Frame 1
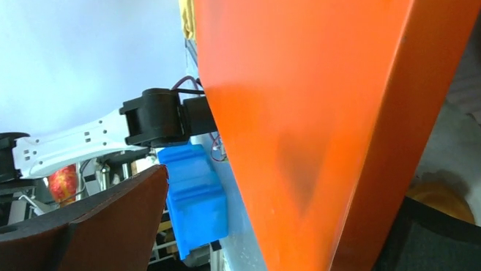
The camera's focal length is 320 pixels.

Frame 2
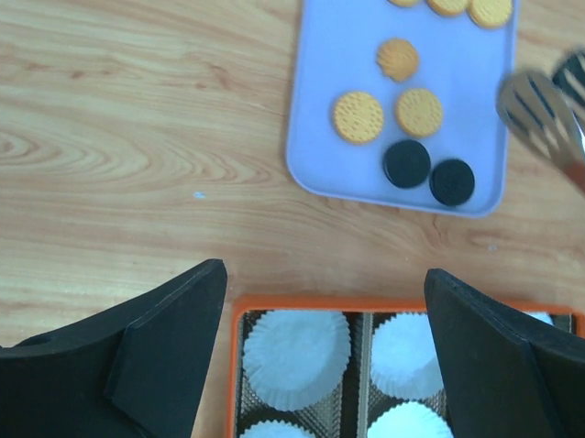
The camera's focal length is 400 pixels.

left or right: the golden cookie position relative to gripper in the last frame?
right
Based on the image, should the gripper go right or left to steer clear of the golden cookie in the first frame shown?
left
